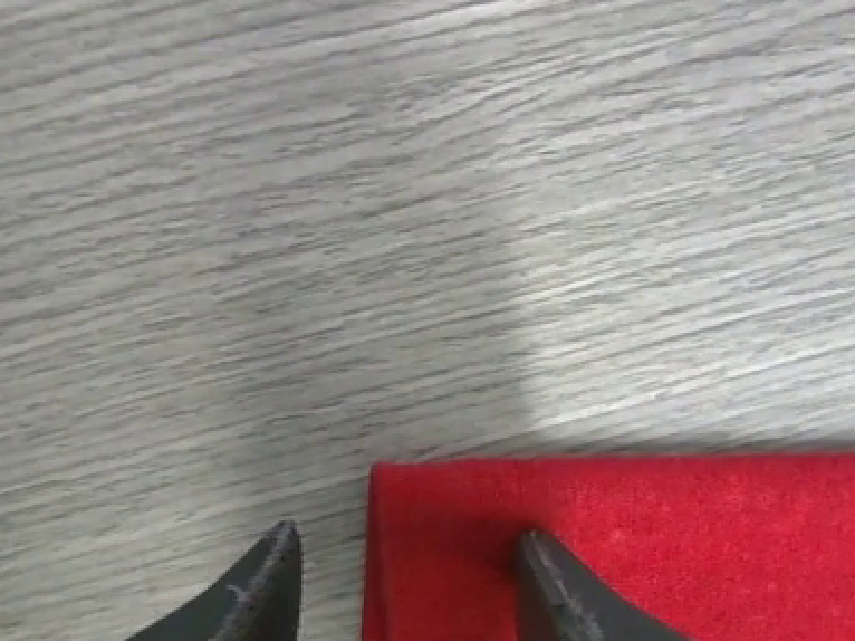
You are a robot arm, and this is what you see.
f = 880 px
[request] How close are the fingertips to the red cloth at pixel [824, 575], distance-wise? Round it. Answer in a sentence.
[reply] The distance from the fingertips to the red cloth at pixel [824, 575] is 0.07 metres.
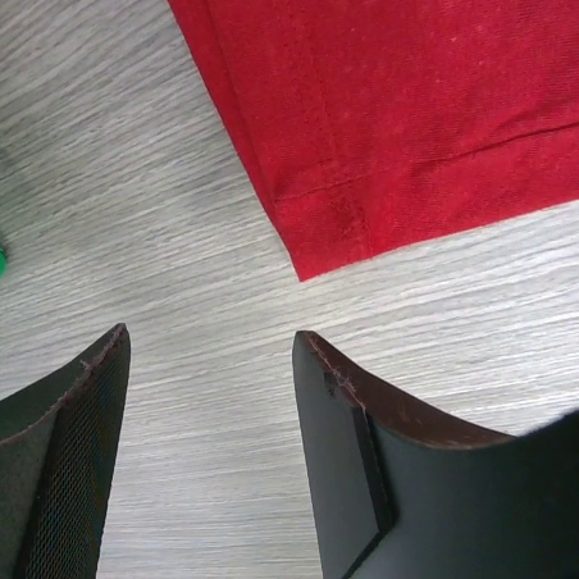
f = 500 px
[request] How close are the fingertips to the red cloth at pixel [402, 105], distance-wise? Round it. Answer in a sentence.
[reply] The distance from the fingertips to the red cloth at pixel [402, 105] is 0.08 metres.
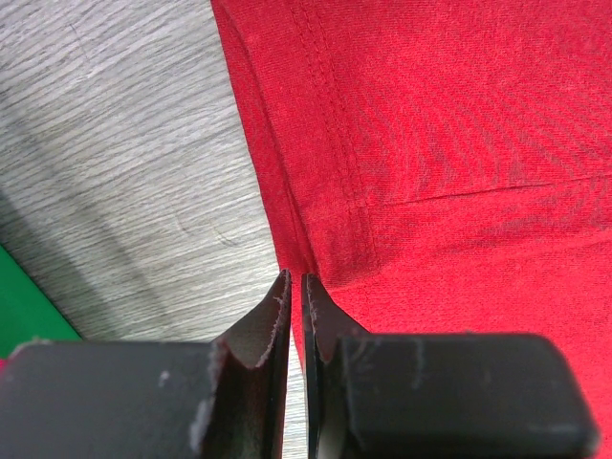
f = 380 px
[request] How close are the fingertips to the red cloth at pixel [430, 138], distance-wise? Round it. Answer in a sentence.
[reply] The distance from the fingertips to the red cloth at pixel [430, 138] is 0.07 metres.
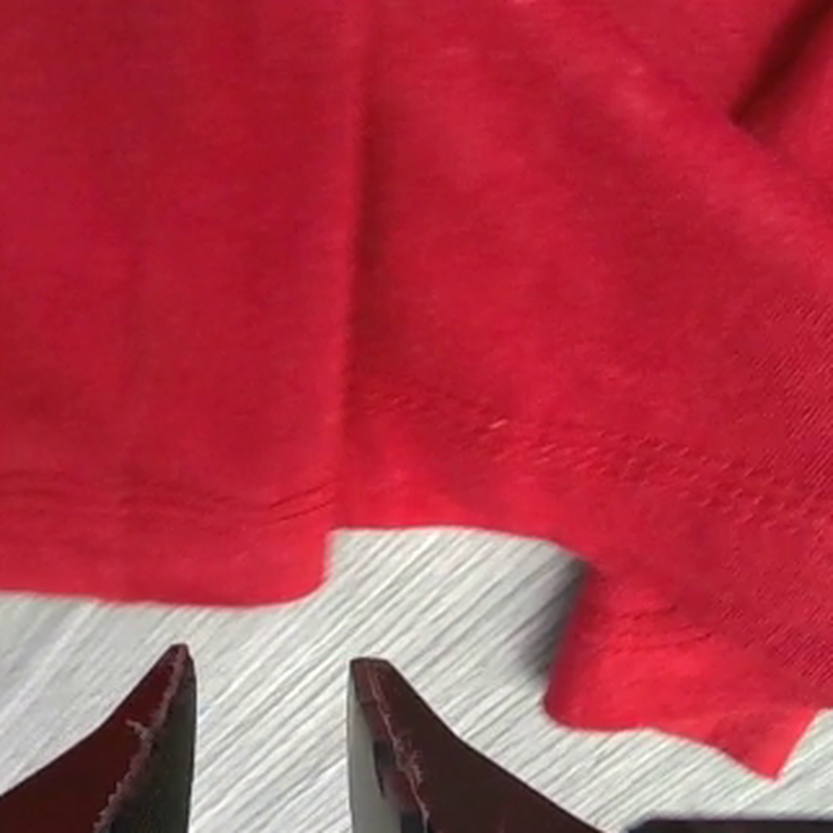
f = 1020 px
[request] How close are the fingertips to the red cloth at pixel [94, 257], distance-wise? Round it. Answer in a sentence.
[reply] The distance from the fingertips to the red cloth is 0.07 metres.
